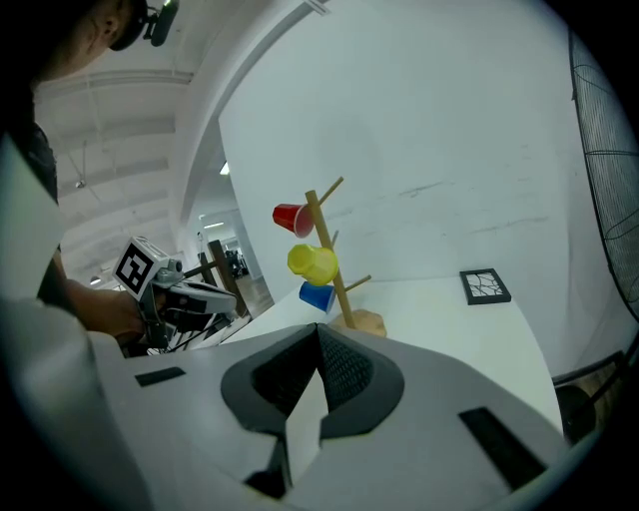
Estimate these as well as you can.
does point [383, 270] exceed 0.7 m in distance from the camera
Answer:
No.
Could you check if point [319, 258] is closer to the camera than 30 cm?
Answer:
Yes.
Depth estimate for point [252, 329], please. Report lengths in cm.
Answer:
I'd say 48.9 cm.
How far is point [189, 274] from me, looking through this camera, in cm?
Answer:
Roughly 153.1 cm from the viewpoint.
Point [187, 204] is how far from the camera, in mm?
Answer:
2156 mm.
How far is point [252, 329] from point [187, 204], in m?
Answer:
2.961 m or so.
